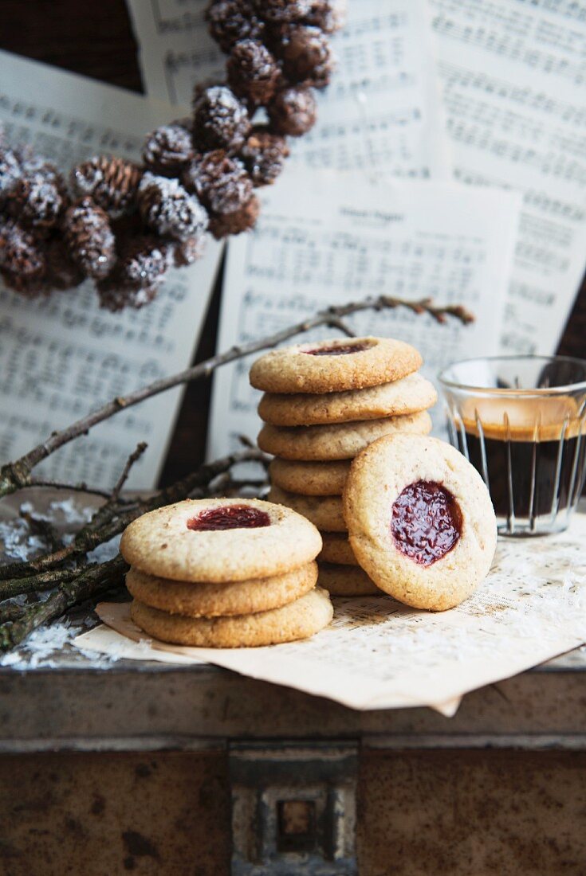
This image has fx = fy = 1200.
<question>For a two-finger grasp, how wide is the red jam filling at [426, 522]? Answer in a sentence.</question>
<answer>A grasp on the red jam filling at [426, 522] requires a jaw opening of about 2.4 centimetres.</answer>
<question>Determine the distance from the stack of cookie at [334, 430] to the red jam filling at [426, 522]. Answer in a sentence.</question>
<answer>Between the stack of cookie at [334, 430] and the red jam filling at [426, 522], the distance is 4.6 centimetres.</answer>
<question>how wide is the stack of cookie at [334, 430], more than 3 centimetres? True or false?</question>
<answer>true</answer>
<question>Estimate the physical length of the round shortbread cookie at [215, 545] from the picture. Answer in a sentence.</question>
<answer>The real-world length of the round shortbread cookie at [215, 545] comes to approximately 6.4 centimetres.</answer>
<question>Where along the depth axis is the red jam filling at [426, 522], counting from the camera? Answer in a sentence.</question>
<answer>The range from the camera to the red jam filling at [426, 522] is 40.9 centimetres.</answer>
